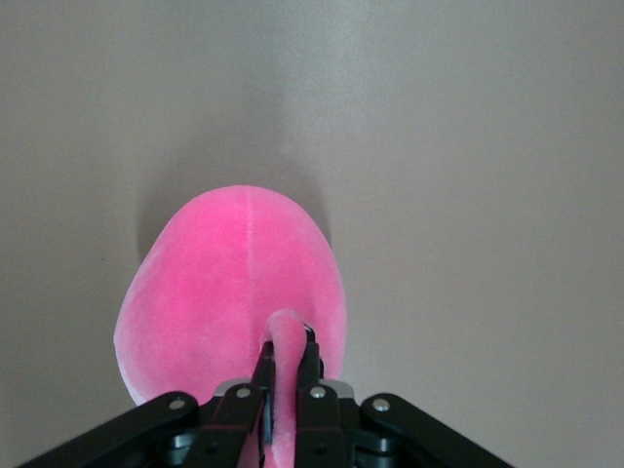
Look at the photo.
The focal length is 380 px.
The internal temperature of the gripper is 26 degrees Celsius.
1. Work out how far the toy at pixel (224, 283) is from the camera's viewpoint. (Unit: cm)
approximately 18.3 cm
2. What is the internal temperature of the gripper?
The internal temperature of the gripper is 26 degrees Celsius.
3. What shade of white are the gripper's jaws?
The jaws are black, not white.
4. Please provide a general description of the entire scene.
A black mechanical gripper at the bottom of the view grasps a narrow part of a rounded, pink plush object. The background is a plain grey surface, on which a soft shadow appears above the object. No other separate objects are visible.
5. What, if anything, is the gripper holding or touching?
A soft pink plush object.
